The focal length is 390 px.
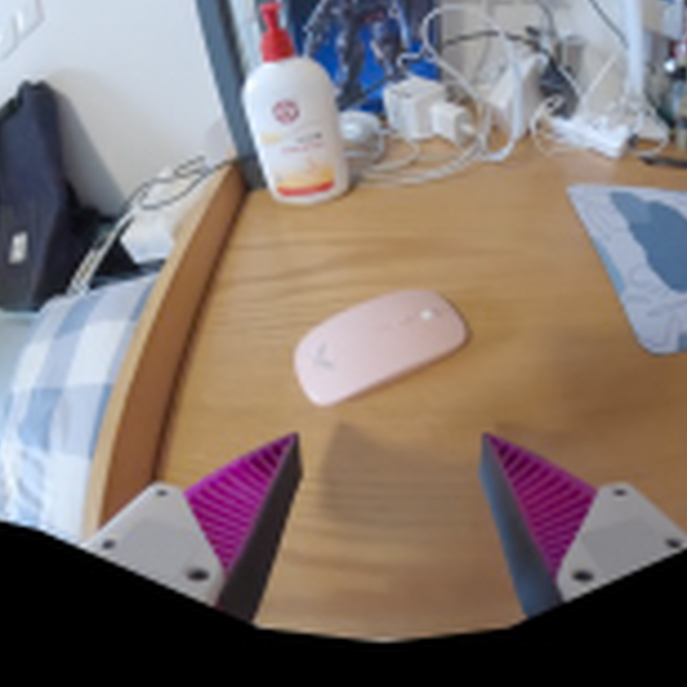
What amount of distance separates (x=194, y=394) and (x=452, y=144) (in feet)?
1.29

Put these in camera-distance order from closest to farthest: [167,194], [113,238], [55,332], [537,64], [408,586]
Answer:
[408,586], [537,64], [55,332], [167,194], [113,238]

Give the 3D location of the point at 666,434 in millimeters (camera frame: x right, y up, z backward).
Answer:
(211, -72, -188)

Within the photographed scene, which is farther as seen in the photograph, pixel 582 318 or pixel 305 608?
pixel 582 318

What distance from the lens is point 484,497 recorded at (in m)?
0.20

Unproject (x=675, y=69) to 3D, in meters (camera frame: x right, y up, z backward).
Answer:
(0.471, 0.375, -0.283)

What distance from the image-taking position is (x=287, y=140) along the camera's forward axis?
1.050 ft

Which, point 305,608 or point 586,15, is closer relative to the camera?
point 305,608

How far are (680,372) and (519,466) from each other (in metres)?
0.20

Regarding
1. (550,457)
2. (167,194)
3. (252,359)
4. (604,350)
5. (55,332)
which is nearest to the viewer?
(550,457)

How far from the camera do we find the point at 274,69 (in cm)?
26.6

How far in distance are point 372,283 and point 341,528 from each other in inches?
7.46

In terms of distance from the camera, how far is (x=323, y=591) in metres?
0.19

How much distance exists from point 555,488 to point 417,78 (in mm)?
496

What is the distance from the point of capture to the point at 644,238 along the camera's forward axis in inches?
11.07

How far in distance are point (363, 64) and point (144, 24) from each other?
401mm

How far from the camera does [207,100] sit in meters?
0.55

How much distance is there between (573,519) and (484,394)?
0.521 feet

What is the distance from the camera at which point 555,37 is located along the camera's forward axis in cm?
32.0

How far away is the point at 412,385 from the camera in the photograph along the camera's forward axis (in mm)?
256

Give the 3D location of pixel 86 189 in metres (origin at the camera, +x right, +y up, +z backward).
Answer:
(-0.605, 0.320, -0.698)

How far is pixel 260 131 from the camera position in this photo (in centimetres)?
31.8

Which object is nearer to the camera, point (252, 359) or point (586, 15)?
point (252, 359)
